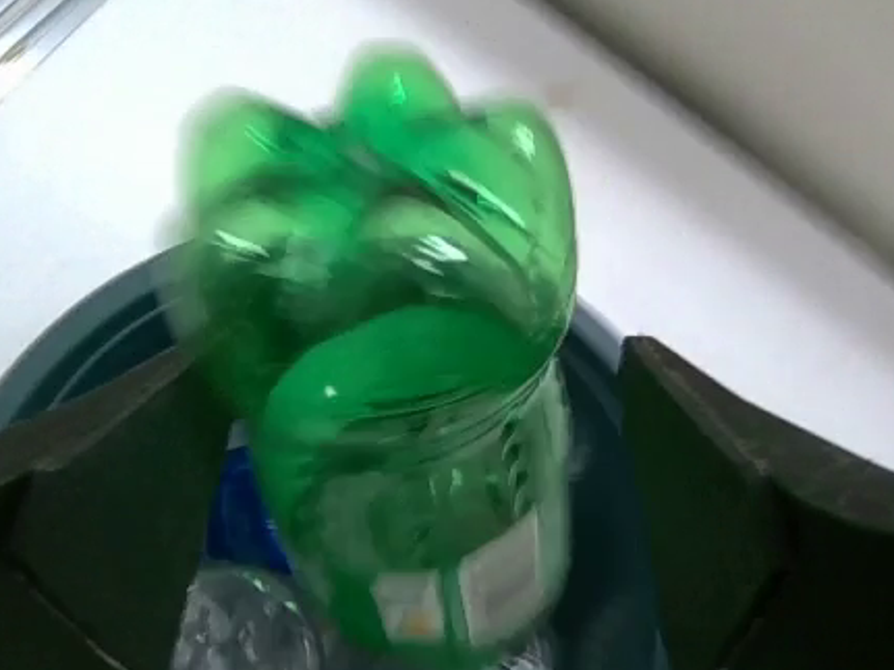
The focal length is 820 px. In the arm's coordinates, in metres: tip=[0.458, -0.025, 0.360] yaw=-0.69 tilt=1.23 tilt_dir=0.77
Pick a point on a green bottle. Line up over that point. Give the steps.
Green bottle: at (355, 366)
Going straight down, the gripper lands at: (423, 352)
Offset right in the image ≈ -0.015 m
Offset up in the image ≈ -0.007 m
Image right, in the arm's axes = (cos(yaw), sin(yaw)) = (cos(-0.69), sin(-0.69)) = (0.771, -0.637)
Image up, in the arm's axes = (-sin(yaw), cos(yaw)) = (0.637, 0.771)
Move = offset right × image right + offset up × image up = -0.015 × (0.771, -0.637) + (-0.007) × (0.637, 0.771) = (-0.016, 0.004) m
New position = tip + move = (0.458, -0.025) + (-0.016, 0.004) = (0.442, -0.021) m
Length of the move = √((-0.016)² + 0.004²) = 0.016 m
Lined up before moving (within 0.02 m)? 0.016 < 0.02, so yes
